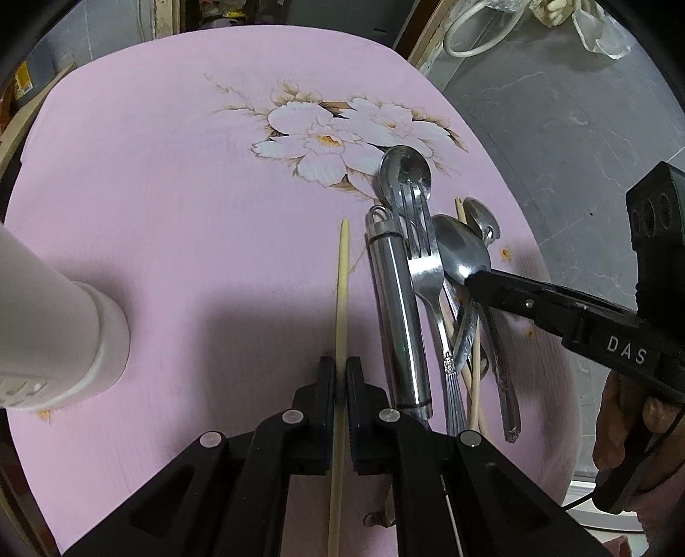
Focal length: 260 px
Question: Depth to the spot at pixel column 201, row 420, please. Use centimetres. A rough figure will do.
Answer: 10 cm

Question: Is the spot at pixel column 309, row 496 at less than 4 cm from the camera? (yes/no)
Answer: no

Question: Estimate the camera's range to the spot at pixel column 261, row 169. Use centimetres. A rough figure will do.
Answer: 14 cm

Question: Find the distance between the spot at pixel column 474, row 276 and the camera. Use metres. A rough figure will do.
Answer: 0.14 m

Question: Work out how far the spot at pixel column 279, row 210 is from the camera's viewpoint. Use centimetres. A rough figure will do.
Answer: 14 cm

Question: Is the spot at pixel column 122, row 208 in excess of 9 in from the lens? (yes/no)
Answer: no

